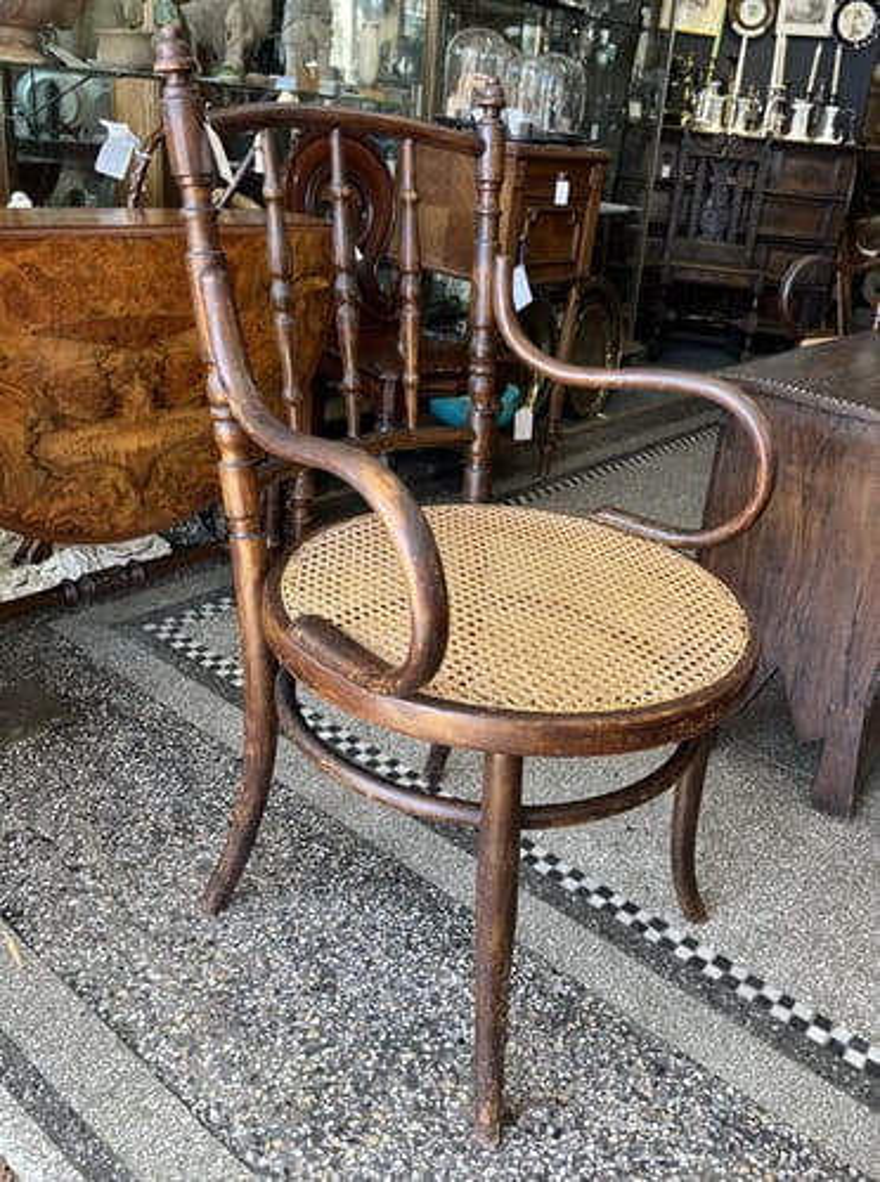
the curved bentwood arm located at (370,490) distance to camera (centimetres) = 120.9
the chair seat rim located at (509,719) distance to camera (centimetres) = 126.4
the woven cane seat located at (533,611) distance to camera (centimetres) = 144.1
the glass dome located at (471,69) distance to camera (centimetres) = 321.0
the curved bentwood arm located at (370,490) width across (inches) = 5.4
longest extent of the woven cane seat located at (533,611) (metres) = 0.421
